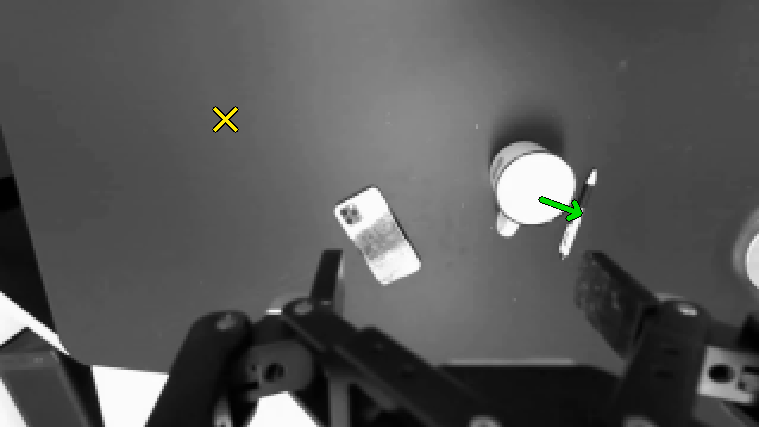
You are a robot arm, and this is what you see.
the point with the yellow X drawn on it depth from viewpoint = 0.613 meters
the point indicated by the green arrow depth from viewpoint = 0.623 meters
